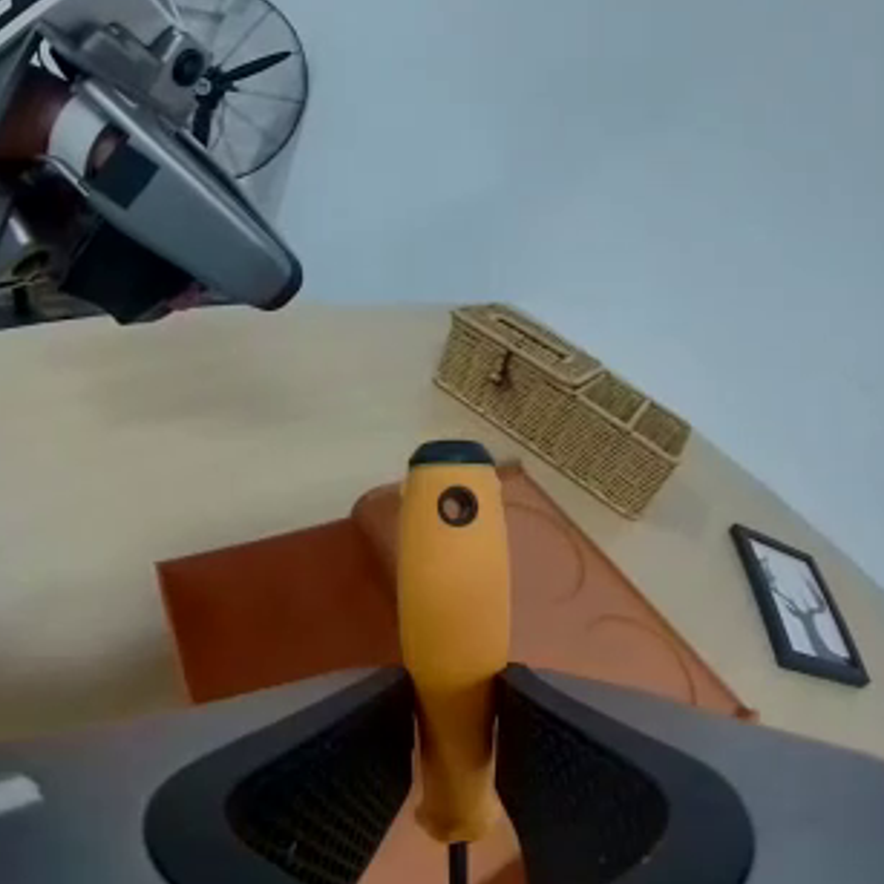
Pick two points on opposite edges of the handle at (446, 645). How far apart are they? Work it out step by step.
Physical size ≈ 2.7 cm
Opposite edges: (401, 645), (508, 645)
Size in the image = 508 − 401 = 107 px
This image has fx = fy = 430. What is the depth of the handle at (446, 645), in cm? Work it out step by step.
Depth = focal length × physical size ÷ size in the image = 430 × 2.7 ÷ 107 = 10.9 cm
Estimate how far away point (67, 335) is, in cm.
38.5
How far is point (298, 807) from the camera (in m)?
0.064
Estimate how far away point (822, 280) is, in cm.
52.8
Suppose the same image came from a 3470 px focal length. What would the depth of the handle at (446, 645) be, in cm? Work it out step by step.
Depth = focal length × physical size ÷ size in the image = 3470 × 2.7 ÷ 107 = 87.6 cm
